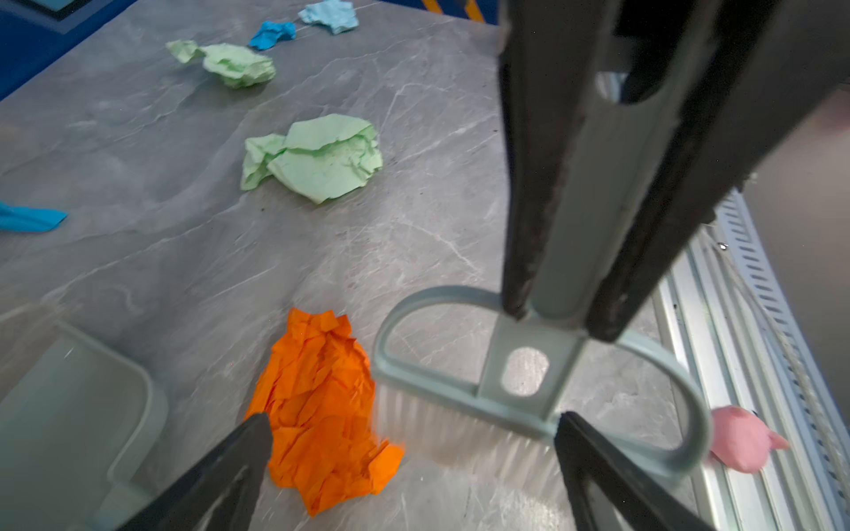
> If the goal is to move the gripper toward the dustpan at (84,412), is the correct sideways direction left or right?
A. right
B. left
B
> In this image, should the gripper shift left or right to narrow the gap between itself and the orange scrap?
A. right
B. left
B
